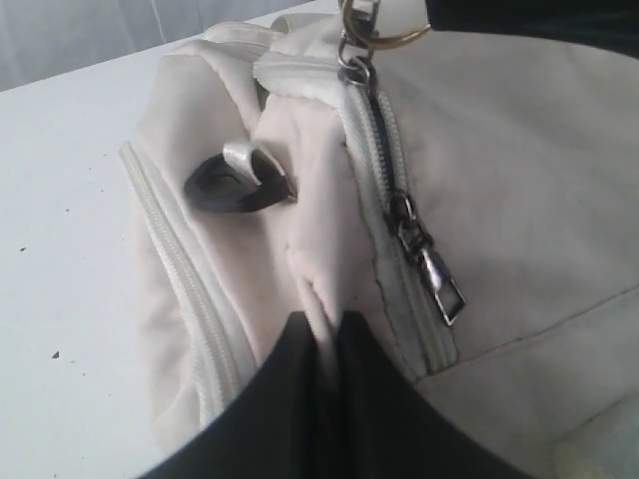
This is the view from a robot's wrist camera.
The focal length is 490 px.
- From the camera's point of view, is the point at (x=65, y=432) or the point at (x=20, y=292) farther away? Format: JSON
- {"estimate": "point at (x=20, y=292)"}
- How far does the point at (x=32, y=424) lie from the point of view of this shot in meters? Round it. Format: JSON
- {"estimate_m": 0.27}
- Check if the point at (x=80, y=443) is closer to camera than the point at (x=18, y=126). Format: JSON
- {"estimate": true}
